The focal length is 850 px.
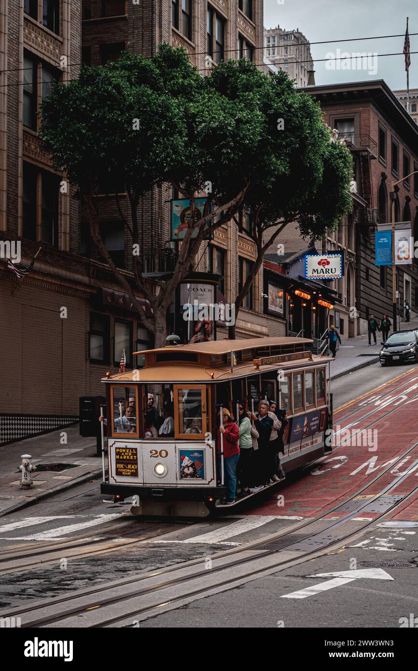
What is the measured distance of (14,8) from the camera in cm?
2755

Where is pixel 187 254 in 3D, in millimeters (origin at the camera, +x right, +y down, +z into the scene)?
(-690, -2542, 26766)

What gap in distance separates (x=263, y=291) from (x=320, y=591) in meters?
38.9

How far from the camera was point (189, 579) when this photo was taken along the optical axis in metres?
10.4

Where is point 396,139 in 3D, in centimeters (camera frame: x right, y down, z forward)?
(1728, -1803, 7844)

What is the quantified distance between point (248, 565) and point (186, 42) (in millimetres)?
31163

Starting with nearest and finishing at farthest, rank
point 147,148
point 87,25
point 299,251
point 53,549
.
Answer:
point 53,549 < point 147,148 < point 87,25 < point 299,251

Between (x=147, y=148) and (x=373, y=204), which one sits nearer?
(x=147, y=148)

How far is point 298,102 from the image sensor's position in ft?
88.7

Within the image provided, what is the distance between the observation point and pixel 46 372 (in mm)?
28438

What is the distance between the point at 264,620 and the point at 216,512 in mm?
7908

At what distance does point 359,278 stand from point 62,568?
59.8 m

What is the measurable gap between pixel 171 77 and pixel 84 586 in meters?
19.6

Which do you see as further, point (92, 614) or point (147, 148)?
point (147, 148)

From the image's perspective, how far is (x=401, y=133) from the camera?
7981 cm

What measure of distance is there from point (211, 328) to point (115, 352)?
390 cm

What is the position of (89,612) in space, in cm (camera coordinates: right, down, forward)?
(-120, 278, 854)

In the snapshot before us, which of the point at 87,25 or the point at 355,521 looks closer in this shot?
the point at 355,521

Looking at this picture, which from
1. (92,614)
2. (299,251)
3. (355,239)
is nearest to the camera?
(92,614)

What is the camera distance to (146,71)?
85.0ft

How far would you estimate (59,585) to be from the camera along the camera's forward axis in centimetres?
1008

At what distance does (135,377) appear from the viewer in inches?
623

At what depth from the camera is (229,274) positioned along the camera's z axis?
41562 mm
